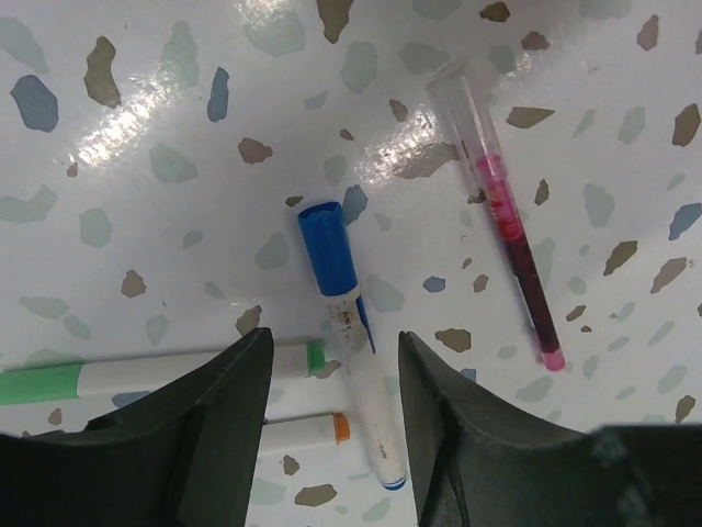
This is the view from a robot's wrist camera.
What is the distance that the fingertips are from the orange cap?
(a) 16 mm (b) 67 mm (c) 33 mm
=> b
